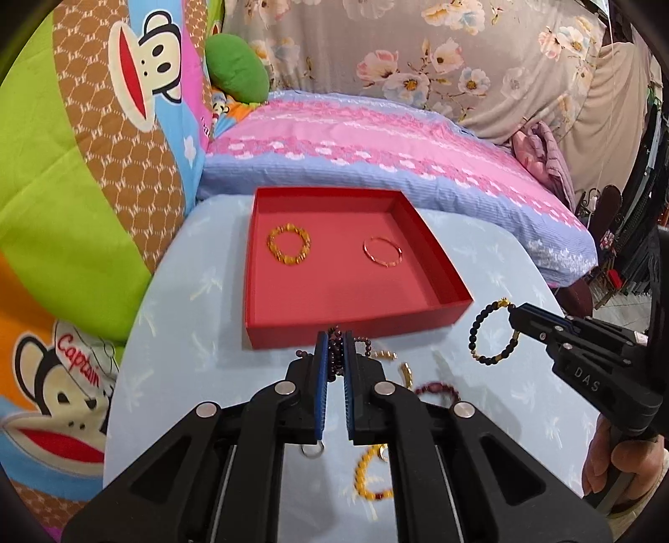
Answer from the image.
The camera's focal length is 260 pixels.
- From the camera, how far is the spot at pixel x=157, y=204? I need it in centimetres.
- roughly 28.5 centimetres
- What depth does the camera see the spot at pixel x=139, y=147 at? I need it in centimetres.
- roughly 23.3 centimetres
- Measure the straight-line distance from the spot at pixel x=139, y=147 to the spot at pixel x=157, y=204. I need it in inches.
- roughly 3.4 inches
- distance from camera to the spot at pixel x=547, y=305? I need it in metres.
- roughly 0.343 metres
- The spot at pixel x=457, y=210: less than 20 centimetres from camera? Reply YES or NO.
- NO
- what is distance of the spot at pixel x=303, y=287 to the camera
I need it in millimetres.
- roughly 308 millimetres
